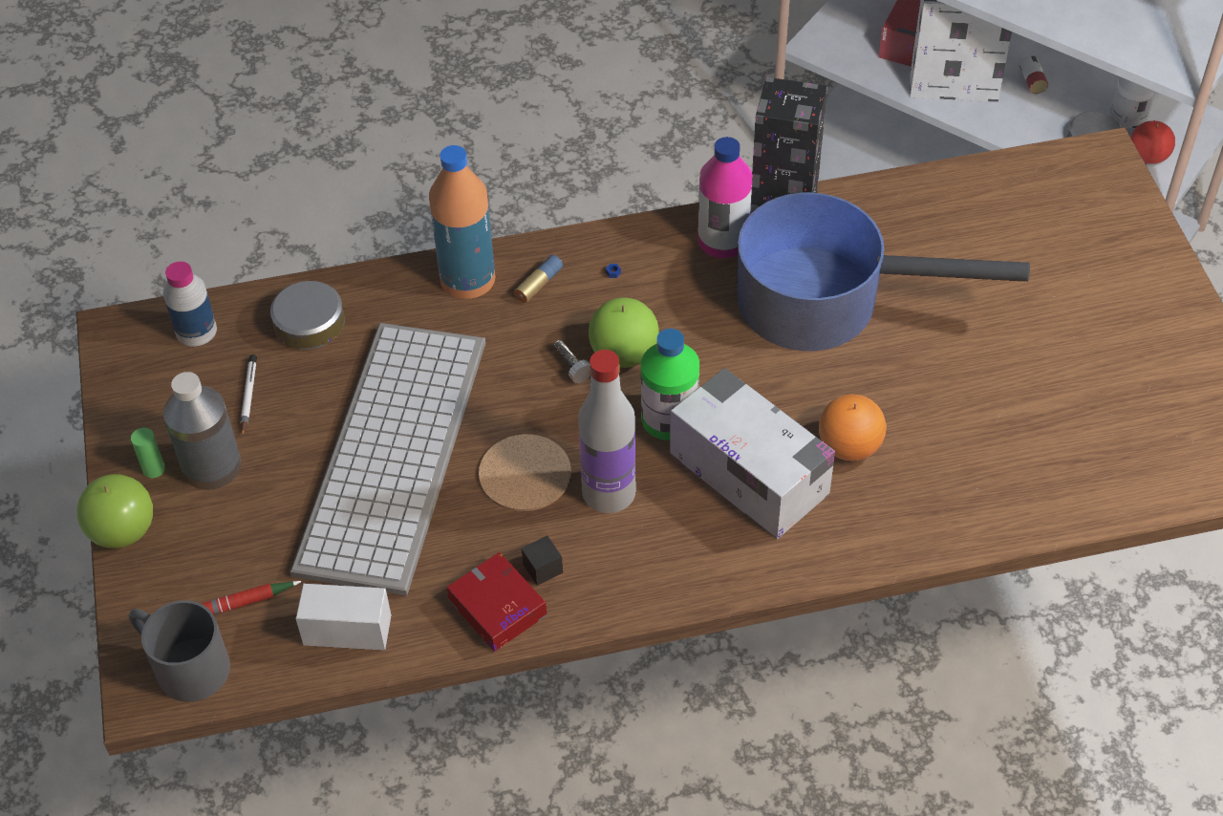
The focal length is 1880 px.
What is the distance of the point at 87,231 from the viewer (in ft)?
11.34

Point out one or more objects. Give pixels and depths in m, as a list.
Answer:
- box [751, 452]: 2.034 m
- keyboard [390, 460]: 2.118 m

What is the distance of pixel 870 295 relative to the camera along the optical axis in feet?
7.21

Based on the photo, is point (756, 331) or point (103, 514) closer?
point (103, 514)

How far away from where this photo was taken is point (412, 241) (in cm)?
342.7

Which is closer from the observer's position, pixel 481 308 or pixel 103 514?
pixel 103 514

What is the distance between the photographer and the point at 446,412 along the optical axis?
2.16 m

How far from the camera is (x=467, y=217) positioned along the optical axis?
2.17m

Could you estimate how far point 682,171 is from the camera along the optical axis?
3.52 meters

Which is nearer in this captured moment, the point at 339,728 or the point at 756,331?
the point at 756,331

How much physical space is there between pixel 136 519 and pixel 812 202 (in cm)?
86.9

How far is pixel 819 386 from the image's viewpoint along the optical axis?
86.30 inches

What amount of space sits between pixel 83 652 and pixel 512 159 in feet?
4.05

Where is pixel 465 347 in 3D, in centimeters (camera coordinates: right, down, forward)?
(-17.1, -7.1, 221.6)

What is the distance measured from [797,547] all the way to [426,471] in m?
0.42

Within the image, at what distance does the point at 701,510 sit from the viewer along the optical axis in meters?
2.09

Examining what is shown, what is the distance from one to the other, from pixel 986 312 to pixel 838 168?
1285 mm

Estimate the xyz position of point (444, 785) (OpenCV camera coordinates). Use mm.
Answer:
(-245, 555, 2764)
